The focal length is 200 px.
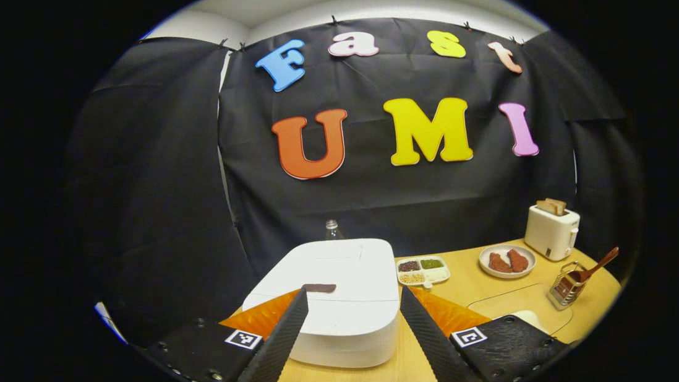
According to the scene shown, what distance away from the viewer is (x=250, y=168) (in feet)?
2.718

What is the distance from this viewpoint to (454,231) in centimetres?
73.1

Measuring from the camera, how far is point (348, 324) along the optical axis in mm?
176

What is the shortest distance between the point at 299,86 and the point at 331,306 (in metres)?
0.909

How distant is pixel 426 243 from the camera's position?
0.762 m

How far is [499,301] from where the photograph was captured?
0.957ft

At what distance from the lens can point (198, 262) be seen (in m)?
0.620

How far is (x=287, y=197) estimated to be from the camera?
2.734 feet

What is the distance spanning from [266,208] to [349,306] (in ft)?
2.408

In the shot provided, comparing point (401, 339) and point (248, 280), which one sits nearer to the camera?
point (401, 339)

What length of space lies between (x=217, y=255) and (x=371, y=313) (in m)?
0.804

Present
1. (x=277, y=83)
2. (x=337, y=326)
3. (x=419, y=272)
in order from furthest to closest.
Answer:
(x=277, y=83) > (x=419, y=272) > (x=337, y=326)

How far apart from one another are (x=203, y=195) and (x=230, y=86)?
2.120 feet

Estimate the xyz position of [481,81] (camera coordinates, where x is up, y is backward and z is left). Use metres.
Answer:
(0.587, -0.583, -0.606)

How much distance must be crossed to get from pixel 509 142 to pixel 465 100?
29.5cm

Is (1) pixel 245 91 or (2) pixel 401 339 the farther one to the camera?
(1) pixel 245 91

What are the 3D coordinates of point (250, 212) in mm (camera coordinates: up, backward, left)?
(-108, -868, 427)

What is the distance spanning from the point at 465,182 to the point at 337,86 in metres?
0.704

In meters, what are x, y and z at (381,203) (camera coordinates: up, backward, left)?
(-0.055, -0.775, -0.166)

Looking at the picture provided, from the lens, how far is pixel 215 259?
702mm

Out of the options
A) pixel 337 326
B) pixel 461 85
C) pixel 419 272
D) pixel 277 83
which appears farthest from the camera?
pixel 277 83

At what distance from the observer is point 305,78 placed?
2.486ft
